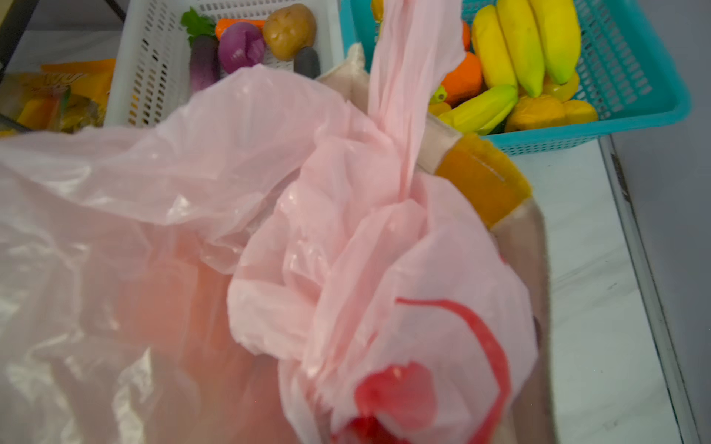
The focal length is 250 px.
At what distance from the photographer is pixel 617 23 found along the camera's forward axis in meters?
0.306

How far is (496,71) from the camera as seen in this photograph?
0.317 m

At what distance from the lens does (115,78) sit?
0.286m

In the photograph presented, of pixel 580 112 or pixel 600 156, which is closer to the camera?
pixel 580 112

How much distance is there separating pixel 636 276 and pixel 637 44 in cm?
26.2

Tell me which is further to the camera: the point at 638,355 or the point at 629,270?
the point at 629,270

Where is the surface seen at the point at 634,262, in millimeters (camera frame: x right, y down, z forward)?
(365, 58, 320)

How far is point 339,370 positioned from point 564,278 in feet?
1.181

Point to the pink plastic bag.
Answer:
[270,230]

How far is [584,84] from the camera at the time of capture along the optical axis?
34.4 cm

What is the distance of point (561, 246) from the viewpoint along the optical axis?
1.061ft

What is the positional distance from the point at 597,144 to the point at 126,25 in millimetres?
650

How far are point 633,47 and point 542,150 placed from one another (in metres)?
0.133

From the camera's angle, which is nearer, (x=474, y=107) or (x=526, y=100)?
(x=474, y=107)

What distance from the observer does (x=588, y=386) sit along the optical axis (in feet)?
0.916

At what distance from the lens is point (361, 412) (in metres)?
0.064

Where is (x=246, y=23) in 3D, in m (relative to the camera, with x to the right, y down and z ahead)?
(-0.149, -0.257, 0.356)

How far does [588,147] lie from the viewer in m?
0.359
